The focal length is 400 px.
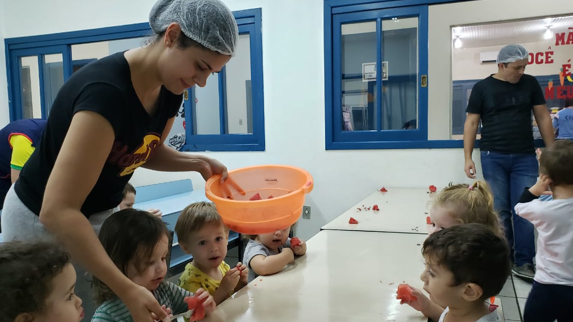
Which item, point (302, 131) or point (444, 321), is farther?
point (302, 131)

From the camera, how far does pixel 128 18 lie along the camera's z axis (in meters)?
4.15

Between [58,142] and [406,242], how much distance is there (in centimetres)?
143

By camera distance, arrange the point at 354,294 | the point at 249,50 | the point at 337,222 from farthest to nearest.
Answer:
the point at 249,50
the point at 337,222
the point at 354,294

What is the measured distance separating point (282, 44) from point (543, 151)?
2.58m

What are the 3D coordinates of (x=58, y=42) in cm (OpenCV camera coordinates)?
(-246, -128, 438)

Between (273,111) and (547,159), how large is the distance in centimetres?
256

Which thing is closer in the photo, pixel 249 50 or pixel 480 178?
pixel 480 178

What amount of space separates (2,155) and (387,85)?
9.90 ft

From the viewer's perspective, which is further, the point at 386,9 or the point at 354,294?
the point at 386,9

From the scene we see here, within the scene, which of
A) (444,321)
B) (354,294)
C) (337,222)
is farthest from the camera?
(337,222)

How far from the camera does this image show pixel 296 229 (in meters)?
3.82

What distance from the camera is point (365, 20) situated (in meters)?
3.52

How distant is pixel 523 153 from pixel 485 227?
236cm

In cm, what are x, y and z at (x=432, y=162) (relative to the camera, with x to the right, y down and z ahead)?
(126, 2, 342)

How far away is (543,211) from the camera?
5.07ft

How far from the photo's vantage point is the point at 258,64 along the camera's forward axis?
3802mm

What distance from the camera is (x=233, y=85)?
13.1 ft

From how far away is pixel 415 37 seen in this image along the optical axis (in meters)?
3.46

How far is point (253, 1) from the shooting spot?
149 inches

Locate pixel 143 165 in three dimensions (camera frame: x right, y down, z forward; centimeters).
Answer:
(-50, 2, 141)

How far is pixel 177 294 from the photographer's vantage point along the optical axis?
51.9 inches

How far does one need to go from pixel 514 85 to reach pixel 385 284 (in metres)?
2.47
